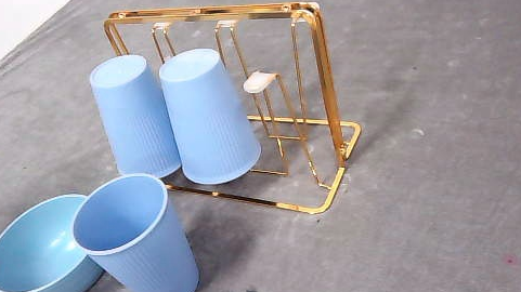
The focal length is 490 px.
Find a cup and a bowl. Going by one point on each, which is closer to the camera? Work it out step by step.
Cup: at (138, 241), depth ≈ 35.6 cm
Bowl: at (40, 251), depth ≈ 51.3 cm
Comparison: 35.6 < 51.3
Answer: cup
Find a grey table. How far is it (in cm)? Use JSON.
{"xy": [446, 228], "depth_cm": 40.8}
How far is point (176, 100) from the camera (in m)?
0.429
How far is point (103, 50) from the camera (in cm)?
86.6
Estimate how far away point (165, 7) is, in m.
0.903
